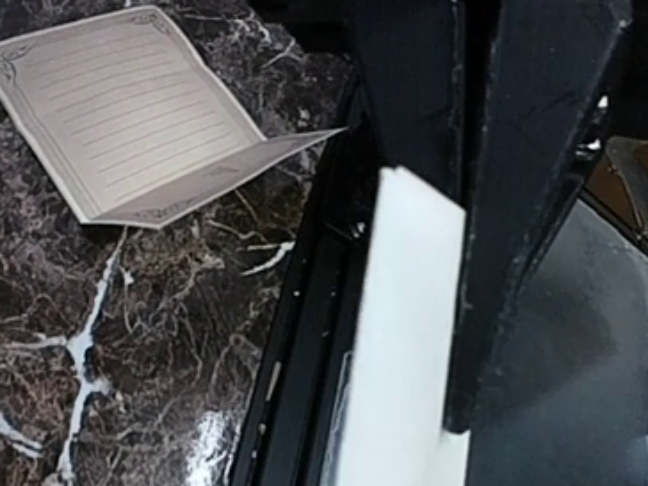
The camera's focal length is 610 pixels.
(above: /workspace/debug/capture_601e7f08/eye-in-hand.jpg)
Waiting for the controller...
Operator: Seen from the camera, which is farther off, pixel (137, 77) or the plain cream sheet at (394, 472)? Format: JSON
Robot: {"estimate": "pixel (137, 77)"}
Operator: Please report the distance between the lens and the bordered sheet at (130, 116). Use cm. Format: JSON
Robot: {"estimate_cm": 44.3}
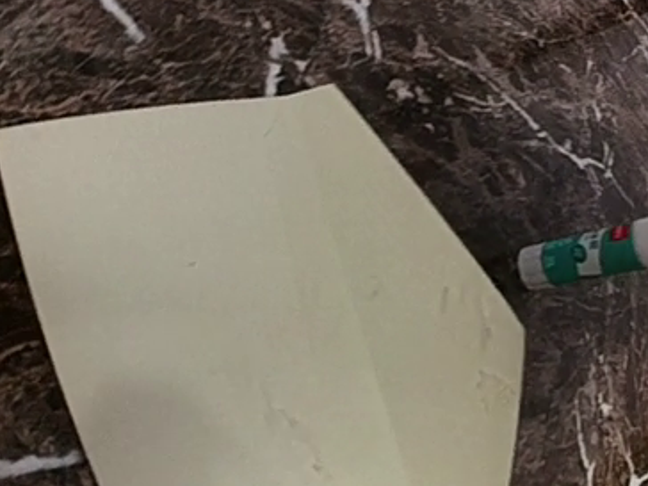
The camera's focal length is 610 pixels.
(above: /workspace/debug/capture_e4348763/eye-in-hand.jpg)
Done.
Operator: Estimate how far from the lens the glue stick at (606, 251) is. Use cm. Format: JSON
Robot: {"estimate_cm": 26.2}
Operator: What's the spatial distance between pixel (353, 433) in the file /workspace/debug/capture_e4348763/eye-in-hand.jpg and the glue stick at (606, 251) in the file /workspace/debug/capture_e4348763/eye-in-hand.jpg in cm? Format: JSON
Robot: {"estimate_cm": 14.6}
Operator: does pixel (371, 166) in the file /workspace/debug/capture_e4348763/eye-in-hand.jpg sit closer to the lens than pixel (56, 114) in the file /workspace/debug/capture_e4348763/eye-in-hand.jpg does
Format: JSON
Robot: {"estimate": false}
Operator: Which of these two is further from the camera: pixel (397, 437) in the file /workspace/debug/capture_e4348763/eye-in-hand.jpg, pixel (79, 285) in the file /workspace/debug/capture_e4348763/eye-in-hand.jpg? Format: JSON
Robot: {"estimate": "pixel (397, 437) in the file /workspace/debug/capture_e4348763/eye-in-hand.jpg"}
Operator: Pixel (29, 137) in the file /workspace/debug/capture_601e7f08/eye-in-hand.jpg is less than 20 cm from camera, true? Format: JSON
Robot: {"estimate": false}
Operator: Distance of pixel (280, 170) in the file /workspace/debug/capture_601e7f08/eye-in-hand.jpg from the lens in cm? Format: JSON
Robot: {"estimate_cm": 49.9}
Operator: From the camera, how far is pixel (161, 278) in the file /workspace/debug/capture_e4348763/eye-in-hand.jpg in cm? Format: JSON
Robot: {"estimate_cm": 17.9}
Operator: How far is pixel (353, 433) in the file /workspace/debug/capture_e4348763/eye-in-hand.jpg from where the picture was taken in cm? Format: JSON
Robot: {"estimate_cm": 21.0}
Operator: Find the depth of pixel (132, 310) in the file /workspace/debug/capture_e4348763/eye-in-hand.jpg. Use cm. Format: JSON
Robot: {"estimate_cm": 17.1}
